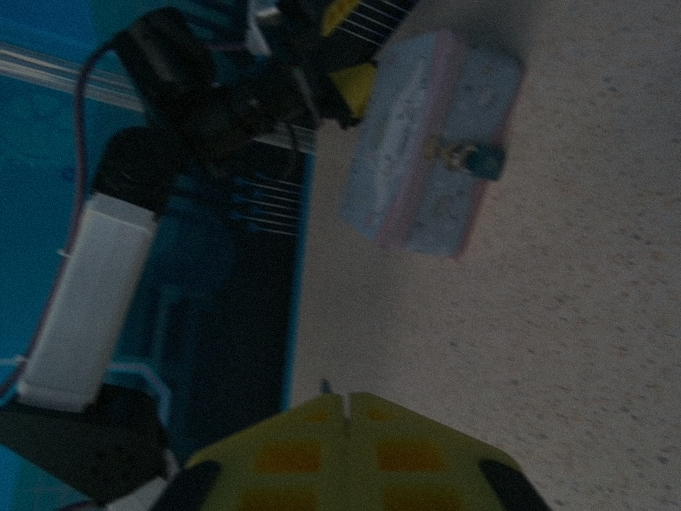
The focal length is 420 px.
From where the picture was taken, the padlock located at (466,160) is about 32.5 cm away.
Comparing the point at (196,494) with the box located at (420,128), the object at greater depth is the box located at (420,128).
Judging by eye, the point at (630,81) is 24.6 cm from the camera.
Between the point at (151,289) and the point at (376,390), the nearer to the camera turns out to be the point at (376,390).
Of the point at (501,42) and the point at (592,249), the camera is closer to the point at (592,249).
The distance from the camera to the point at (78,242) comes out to 33.4 cm.
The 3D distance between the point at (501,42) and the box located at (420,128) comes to 12.7 cm.
